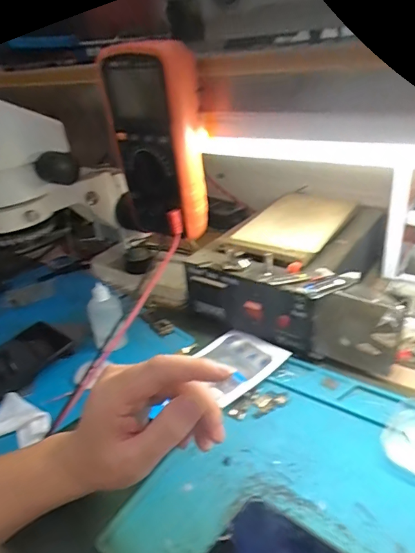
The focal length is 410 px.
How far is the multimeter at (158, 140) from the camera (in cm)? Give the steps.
Endpoints: (140, 40), (168, 235)
True size ≈ 19.0 cm
Size in the image = √((168 − 140)² + (235 − 40)²) = 197 px
Depth = focal length × true size ÷ size in the image = 410 × 19.0 ÷ 197 = 39.5 cm
